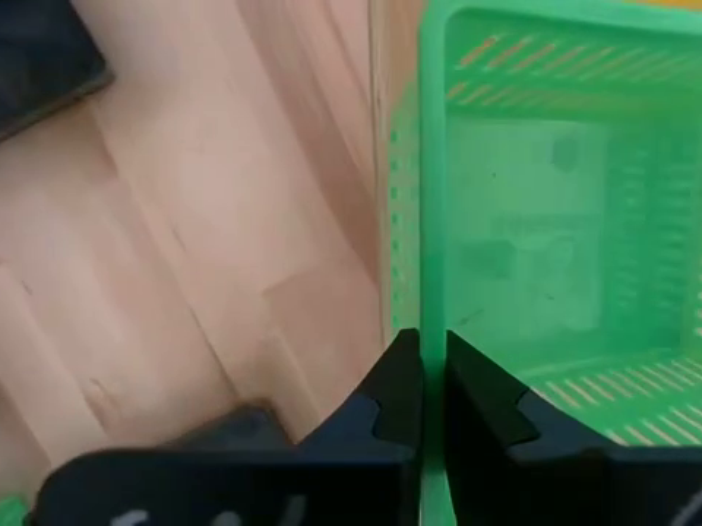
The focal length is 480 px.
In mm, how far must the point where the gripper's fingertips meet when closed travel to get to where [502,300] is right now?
106

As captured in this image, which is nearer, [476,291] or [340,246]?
[476,291]

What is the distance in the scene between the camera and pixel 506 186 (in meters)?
0.197

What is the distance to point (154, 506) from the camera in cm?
3.6

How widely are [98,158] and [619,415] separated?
1.049 ft

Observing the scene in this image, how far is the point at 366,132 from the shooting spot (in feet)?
1.010

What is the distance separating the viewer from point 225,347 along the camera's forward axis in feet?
1.066

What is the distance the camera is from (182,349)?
324mm

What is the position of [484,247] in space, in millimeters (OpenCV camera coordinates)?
(57, -7, 198)

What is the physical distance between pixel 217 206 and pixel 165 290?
0.065 m

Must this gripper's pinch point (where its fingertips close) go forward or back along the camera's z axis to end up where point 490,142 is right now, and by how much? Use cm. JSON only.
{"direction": "forward", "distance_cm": 8.5}

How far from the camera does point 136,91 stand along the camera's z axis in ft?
0.986

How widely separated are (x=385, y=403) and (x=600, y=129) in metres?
0.188

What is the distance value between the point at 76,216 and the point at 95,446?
0.512 ft

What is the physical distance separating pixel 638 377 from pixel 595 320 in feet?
0.101

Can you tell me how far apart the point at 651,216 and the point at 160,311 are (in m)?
0.293

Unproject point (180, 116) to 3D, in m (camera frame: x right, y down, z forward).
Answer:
(-0.105, -0.092, 0.303)

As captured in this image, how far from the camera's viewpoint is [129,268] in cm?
31.6

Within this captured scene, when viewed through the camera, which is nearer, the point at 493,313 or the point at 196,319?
the point at 493,313

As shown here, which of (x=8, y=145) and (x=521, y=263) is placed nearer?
(x=521, y=263)

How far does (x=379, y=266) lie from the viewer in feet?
1.048

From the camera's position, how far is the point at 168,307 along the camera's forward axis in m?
0.320

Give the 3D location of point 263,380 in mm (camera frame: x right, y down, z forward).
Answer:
(-59, 81, 329)

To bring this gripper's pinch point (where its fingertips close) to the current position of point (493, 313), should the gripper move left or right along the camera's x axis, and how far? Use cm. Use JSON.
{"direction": "right", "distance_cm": 4.3}

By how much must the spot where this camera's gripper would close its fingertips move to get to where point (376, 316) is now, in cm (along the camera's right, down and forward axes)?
(-0.1, 1.7, 21.6)
